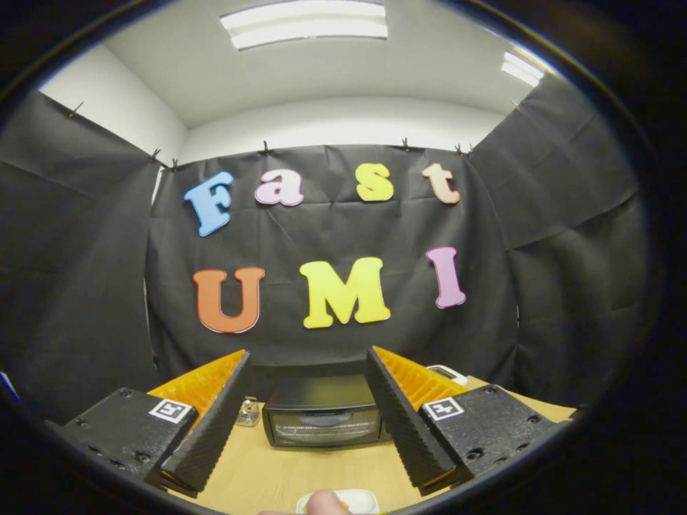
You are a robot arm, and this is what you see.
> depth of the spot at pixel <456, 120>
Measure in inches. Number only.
62.3
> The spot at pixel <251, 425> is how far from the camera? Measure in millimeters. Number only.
467
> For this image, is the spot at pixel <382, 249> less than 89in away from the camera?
yep
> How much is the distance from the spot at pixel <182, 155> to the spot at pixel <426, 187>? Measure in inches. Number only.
75.8
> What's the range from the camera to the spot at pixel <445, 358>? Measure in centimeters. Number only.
86.8
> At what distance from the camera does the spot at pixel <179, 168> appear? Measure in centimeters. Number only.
94.9
